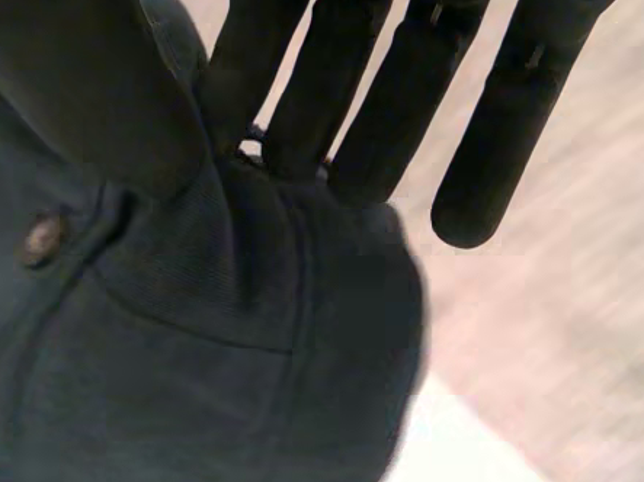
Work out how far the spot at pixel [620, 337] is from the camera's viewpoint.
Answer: About 22.2 in from the camera.
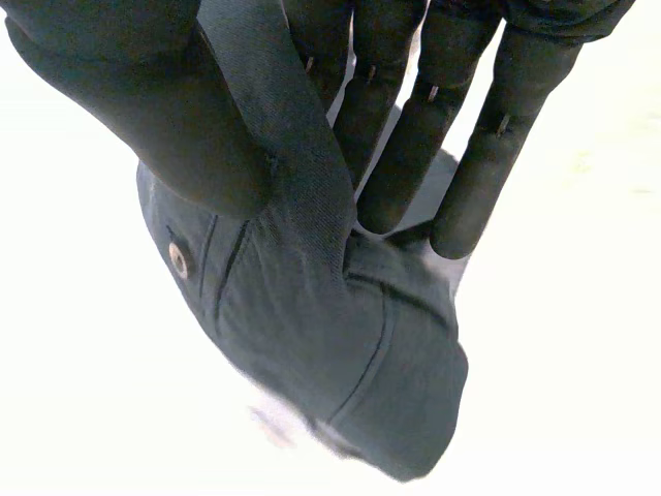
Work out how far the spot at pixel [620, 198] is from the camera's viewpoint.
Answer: About 21.2 in from the camera.
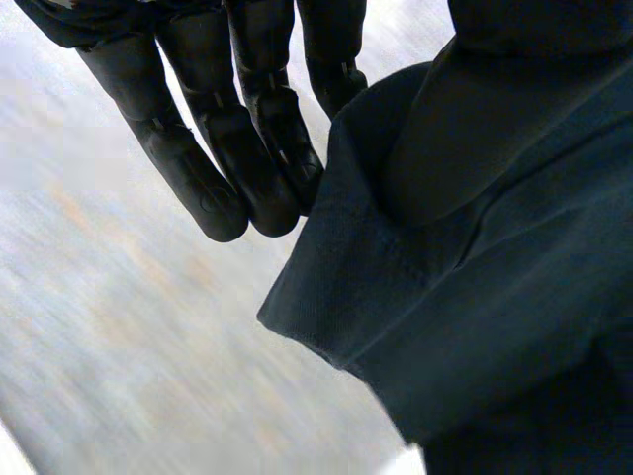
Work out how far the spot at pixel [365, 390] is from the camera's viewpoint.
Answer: About 22.5 in from the camera.
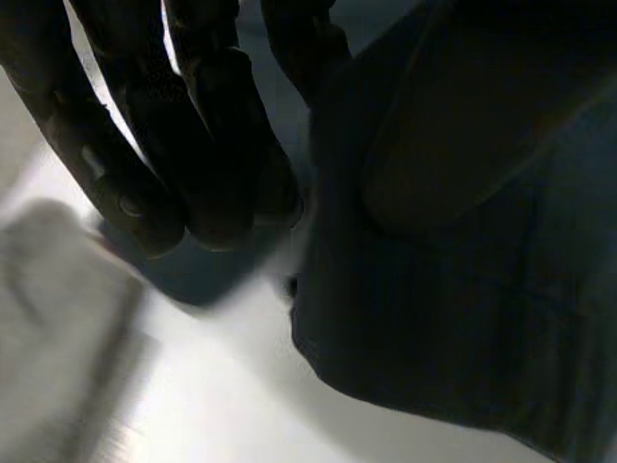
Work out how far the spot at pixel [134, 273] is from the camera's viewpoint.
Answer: About 12.8 in from the camera.
